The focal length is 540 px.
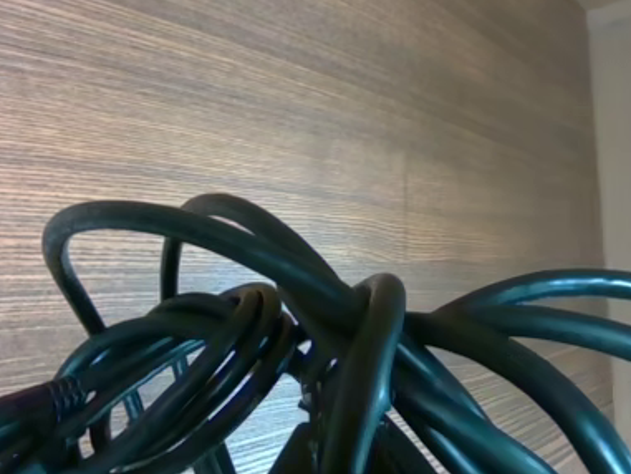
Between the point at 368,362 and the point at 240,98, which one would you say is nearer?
the point at 368,362

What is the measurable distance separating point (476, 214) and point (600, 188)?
1.173 feet

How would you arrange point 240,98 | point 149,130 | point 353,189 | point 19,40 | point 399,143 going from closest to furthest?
point 19,40 < point 149,130 < point 240,98 < point 353,189 < point 399,143

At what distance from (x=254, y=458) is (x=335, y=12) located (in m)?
0.351

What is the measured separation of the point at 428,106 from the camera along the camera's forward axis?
1.717 feet

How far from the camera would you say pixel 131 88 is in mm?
327

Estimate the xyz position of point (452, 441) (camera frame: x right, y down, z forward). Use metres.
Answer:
(0.024, 0.036, 0.091)

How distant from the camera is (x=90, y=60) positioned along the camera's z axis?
312 mm

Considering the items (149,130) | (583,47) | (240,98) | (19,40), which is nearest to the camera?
(19,40)

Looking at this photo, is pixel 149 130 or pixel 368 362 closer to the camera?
pixel 368 362

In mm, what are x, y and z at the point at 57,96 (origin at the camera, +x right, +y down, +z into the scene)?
(-139, -75, 298)

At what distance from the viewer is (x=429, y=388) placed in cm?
9.4

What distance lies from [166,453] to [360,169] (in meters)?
0.357

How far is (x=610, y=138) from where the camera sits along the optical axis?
79.7cm

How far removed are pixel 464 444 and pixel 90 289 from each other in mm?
257

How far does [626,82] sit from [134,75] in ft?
2.427

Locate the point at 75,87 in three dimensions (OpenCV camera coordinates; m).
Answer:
(-0.132, -0.083, 0.305)

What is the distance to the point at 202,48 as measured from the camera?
362mm

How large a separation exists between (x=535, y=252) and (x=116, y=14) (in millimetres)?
524

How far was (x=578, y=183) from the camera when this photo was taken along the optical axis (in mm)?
750

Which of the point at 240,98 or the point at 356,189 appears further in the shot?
the point at 356,189

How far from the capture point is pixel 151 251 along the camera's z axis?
0.325m

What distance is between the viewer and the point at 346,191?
1.443 feet
